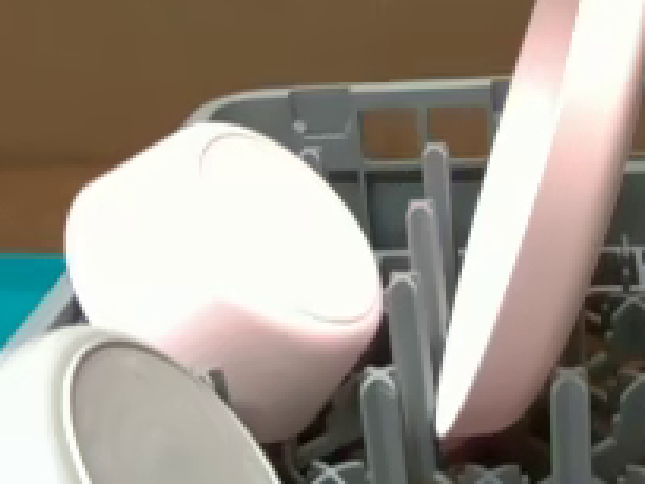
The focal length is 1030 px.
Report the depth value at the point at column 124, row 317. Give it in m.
Roughly 0.327 meters from the viewpoint.
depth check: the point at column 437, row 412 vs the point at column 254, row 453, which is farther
Farther: the point at column 437, row 412
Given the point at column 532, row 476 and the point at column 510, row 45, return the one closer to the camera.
Closer: the point at column 532, row 476
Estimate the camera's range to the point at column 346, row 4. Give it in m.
Depth: 0.616 meters.
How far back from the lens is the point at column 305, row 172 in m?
Its depth is about 0.393 meters.
